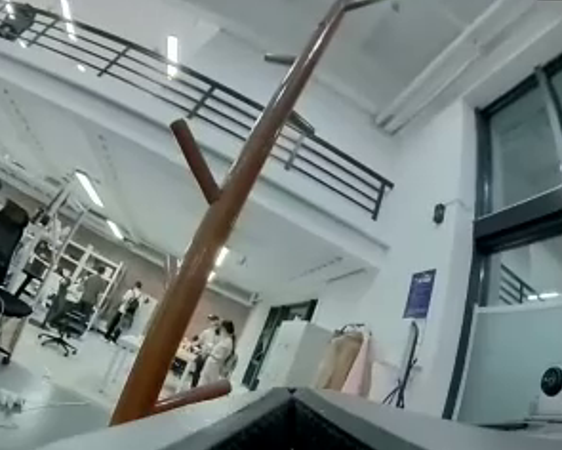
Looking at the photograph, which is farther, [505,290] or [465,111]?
[465,111]

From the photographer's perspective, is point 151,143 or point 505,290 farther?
point 151,143

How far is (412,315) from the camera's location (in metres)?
2.439

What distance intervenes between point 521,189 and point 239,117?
3.386 metres

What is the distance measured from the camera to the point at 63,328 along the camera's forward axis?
3.869 meters

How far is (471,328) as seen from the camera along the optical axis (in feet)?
7.048

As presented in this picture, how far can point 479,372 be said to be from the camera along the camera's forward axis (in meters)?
1.867

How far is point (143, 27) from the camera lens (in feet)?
11.886

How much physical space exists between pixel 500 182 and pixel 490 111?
123.8 centimetres

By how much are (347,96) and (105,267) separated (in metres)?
5.424

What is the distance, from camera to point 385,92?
4.101m

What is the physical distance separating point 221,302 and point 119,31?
4683mm

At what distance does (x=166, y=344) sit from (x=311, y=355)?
3305mm

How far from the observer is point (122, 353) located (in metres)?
3.599

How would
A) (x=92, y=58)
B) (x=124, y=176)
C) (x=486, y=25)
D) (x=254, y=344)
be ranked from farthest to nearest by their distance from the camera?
(x=254, y=344), (x=124, y=176), (x=92, y=58), (x=486, y=25)

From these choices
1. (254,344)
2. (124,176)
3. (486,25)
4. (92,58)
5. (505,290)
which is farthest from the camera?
(254,344)

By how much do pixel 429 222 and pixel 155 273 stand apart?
5047mm

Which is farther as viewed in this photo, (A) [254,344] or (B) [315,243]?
(A) [254,344]

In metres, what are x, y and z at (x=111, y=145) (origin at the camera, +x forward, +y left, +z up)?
(3.337, 2.142, 1.031)

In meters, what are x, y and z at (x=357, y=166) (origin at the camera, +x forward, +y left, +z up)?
(3.779, -1.019, 0.792)

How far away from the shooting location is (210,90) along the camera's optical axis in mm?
3516

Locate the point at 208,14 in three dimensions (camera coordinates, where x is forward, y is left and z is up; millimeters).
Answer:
(3895, 1113, 3257)

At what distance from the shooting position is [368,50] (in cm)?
367.3
